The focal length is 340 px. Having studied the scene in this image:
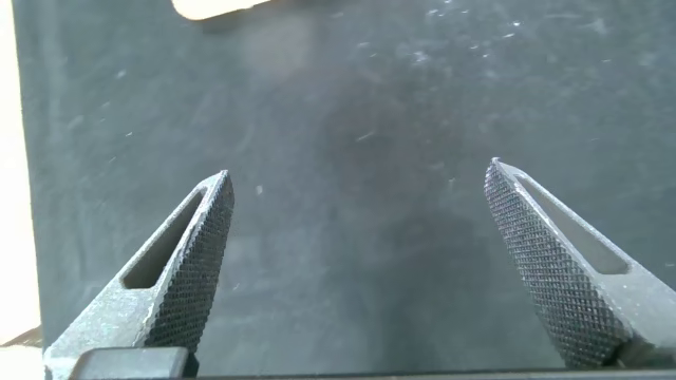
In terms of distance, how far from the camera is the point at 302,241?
0.298 meters

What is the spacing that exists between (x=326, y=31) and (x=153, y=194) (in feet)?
0.778

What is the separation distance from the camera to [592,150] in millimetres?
311

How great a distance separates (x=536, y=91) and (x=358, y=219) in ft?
0.691

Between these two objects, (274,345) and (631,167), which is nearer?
(274,345)

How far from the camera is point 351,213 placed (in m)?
0.302

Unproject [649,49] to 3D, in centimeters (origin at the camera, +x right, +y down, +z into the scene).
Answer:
(30.9, -13.6, 32.9)

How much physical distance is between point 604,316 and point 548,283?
19mm

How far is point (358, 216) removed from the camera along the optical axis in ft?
0.988

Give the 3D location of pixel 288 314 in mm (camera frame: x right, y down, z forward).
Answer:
(-35, 105, 285)

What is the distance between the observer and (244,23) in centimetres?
35.9

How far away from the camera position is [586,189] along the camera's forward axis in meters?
0.303

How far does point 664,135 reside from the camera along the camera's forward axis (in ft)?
1.025

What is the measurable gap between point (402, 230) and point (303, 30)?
0.228 metres

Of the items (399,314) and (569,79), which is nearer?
(399,314)

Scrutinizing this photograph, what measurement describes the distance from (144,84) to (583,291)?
39.2 cm

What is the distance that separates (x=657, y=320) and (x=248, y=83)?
0.340 metres

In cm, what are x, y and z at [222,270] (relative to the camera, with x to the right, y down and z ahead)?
(-9.4, 7.1, 29.5)

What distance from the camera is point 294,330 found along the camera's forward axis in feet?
0.924

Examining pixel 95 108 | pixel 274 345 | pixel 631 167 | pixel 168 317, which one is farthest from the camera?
pixel 95 108

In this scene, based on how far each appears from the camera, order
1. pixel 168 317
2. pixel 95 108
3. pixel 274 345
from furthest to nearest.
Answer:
pixel 95 108 → pixel 274 345 → pixel 168 317

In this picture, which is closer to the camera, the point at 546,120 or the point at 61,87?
the point at 546,120

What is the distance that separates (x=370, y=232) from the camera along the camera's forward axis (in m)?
0.298
